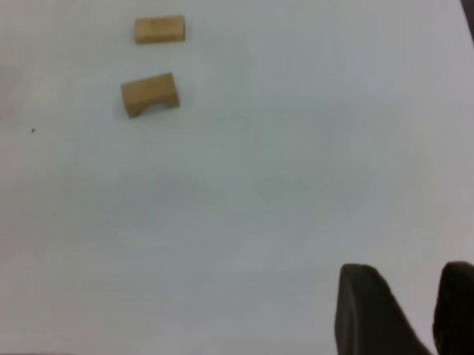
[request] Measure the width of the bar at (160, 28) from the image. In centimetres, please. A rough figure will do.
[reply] 3 cm.
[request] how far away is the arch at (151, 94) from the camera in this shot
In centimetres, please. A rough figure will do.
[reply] 58 cm.
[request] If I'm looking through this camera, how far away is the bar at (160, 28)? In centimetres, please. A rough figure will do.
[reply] 67 cm.
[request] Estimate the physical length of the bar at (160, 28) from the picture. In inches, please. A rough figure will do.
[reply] 3 in.
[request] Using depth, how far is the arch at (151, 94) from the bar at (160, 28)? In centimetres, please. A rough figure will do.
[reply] 13 cm.
